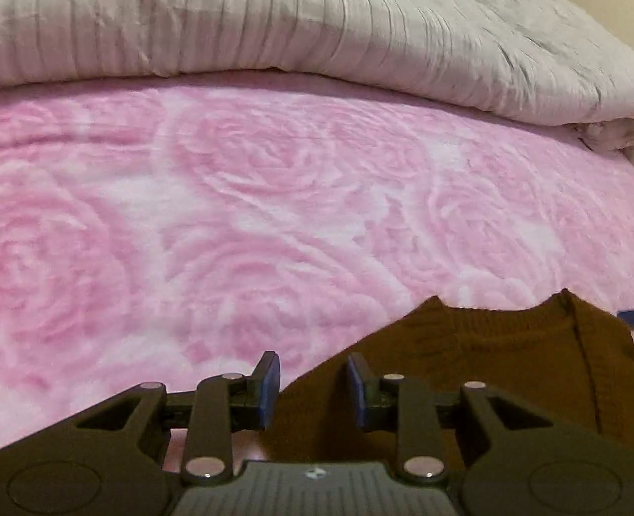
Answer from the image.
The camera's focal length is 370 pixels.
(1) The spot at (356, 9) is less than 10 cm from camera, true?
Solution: no
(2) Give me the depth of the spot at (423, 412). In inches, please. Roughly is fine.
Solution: Roughly 3 in.
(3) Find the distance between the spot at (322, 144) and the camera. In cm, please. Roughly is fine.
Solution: About 27 cm.
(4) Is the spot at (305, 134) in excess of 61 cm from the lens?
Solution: no
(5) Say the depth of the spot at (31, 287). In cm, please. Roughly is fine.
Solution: 14 cm, roughly.
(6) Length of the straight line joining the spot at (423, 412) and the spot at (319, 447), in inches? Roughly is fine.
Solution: Just about 3 in.
